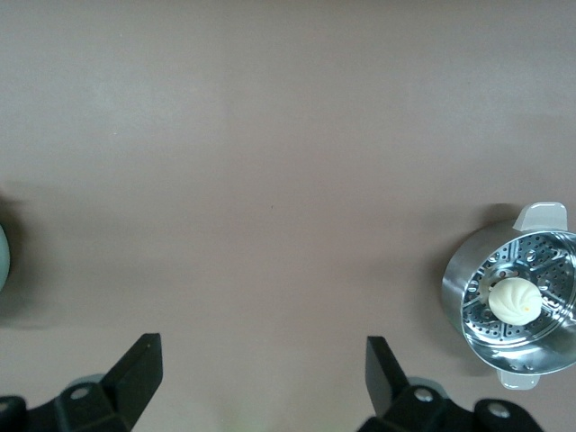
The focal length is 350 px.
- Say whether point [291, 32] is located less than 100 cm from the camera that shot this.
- Yes
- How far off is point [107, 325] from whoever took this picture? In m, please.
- 0.631 m
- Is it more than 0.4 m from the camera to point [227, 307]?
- Yes
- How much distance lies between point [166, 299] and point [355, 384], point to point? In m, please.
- 0.384 m
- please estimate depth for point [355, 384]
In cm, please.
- 64.9 cm
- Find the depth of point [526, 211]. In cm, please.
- 50.9 cm
